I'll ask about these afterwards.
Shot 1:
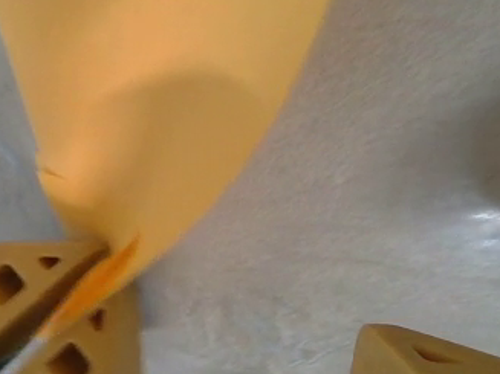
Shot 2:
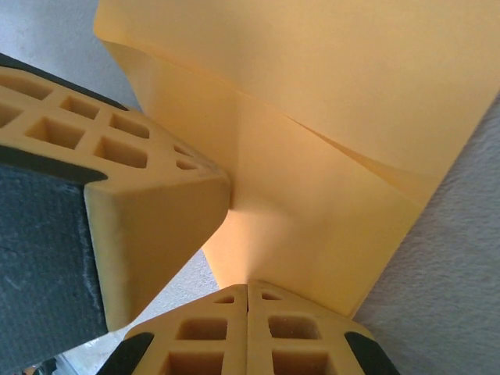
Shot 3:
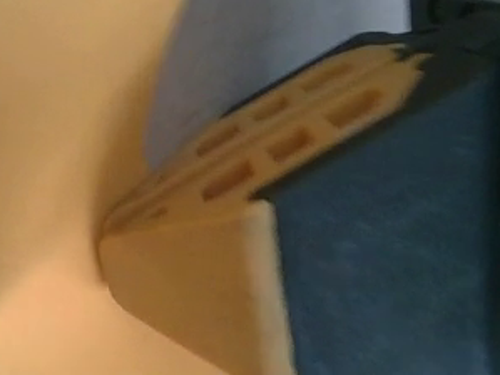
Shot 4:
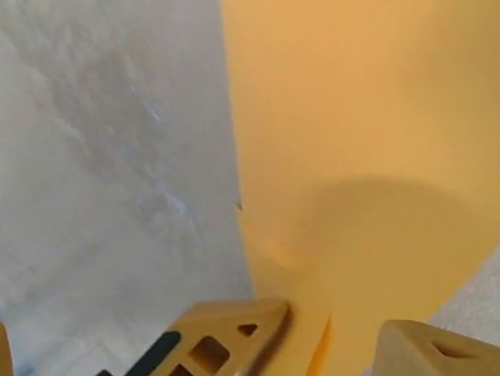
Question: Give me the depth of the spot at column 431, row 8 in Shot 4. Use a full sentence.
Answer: The distance from the camera to the spot at column 431, row 8 in Shot 4 is 4.6 inches.

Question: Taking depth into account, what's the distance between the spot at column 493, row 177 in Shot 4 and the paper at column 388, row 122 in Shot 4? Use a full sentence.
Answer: The estimated distance from the paper at column 388, row 122 in Shot 4 to the spot at column 493, row 177 in Shot 4 is 1.0 inches.

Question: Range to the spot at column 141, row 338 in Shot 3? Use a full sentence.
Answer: The spot at column 141, row 338 in Shot 3 appears at a camera distance of 5.5 inches.

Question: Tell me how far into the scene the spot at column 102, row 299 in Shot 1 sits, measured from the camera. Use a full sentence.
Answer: The z-distance from the camera to the spot at column 102, row 299 in Shot 1 is 6.7 inches.

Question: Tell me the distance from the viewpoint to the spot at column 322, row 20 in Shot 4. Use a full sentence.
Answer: The spot at column 322, row 20 in Shot 4 appears at a camera distance of 5.4 inches.

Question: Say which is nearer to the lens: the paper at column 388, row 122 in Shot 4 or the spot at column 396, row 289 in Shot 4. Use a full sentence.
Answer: For the paper at column 388, row 122 in Shot 4 versus the spot at column 396, row 289 in Shot 4, closer to the camera is the paper at column 388, row 122 in Shot 4.

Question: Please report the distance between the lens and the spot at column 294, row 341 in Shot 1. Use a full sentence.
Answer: The spot at column 294, row 341 in Shot 1 has a depth from the camera of 6.2 inches.

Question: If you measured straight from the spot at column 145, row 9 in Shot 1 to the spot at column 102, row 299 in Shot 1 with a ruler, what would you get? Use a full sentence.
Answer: Going straight from the spot at column 145, row 9 in Shot 1 to the spot at column 102, row 299 in Shot 1 covers 3.5 inches.

